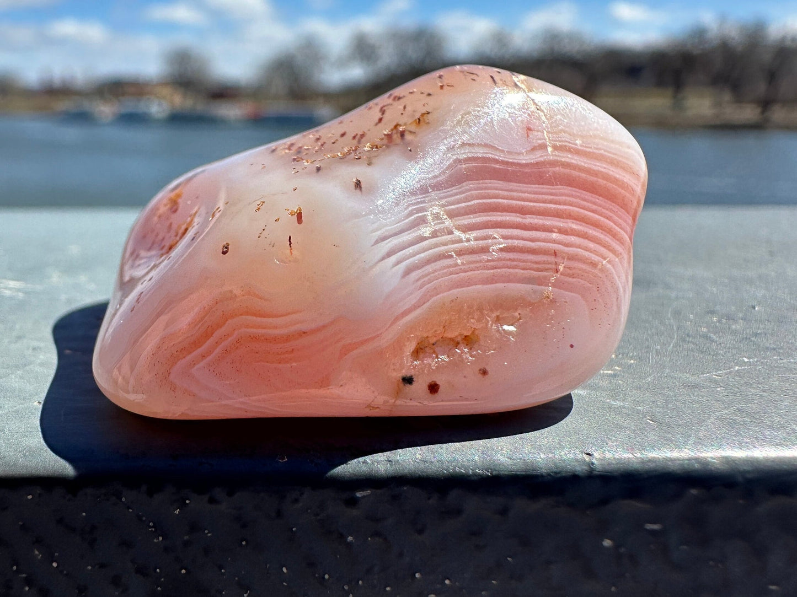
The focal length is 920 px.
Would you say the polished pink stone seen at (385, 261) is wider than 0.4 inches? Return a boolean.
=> True
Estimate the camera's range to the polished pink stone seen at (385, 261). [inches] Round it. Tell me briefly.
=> Depth: 3 inches.
